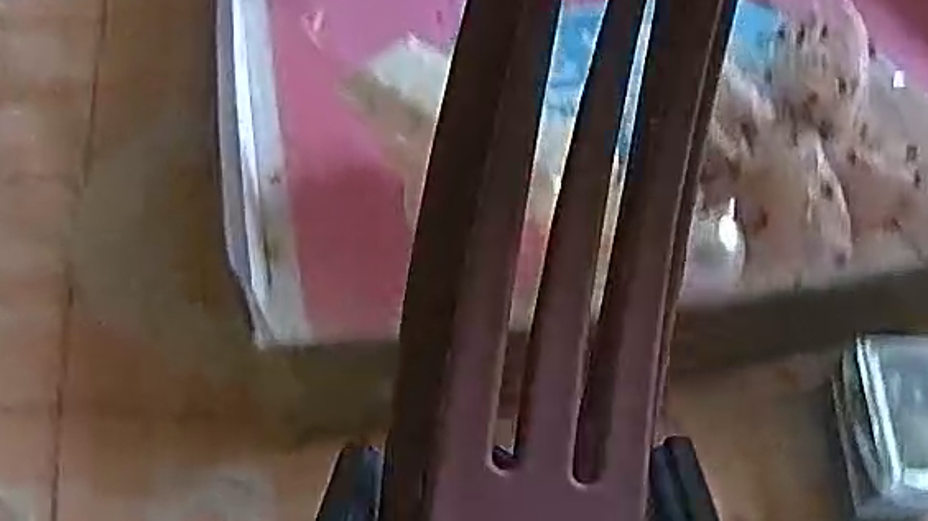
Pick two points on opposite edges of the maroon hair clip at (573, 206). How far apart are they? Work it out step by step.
True size ≈ 3.1 cm
Opposite edges: (426, 181), (689, 227)
Apparent size = √((689 - 426)² + (227 - 181)²) = 267 px
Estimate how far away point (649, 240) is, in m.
0.117
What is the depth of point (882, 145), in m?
0.296
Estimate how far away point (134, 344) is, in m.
0.252
